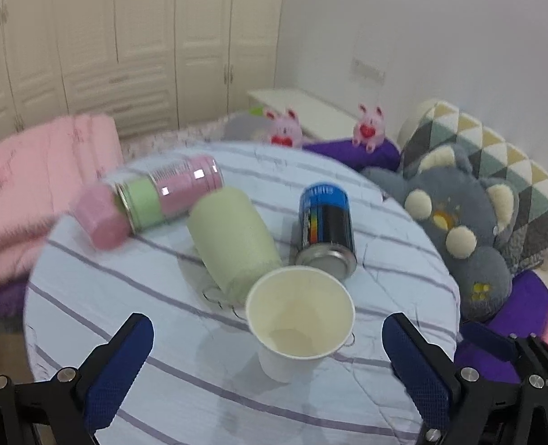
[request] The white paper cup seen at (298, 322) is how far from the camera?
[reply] 23.5 centimetres
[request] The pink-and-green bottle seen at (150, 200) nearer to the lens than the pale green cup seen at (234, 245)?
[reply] No
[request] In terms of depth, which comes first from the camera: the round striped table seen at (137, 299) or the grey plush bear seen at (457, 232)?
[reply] The round striped table
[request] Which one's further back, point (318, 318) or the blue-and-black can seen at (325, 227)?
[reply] The blue-and-black can seen at (325, 227)
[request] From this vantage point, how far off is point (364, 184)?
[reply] 45.8 centimetres
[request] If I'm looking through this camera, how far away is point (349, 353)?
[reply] 23.3 centimetres
